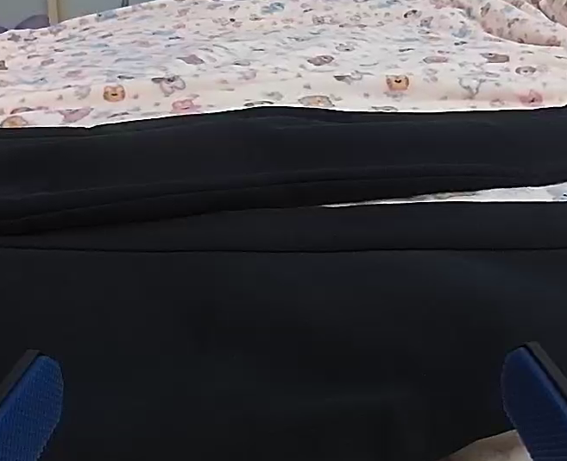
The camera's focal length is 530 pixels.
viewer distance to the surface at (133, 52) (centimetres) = 88.6
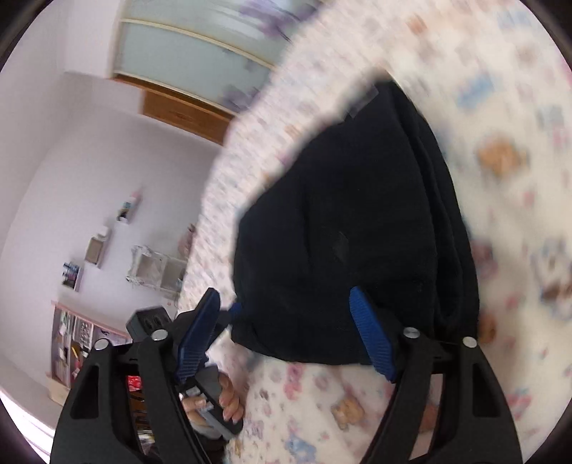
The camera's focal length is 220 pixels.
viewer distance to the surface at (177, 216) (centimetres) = 257.0
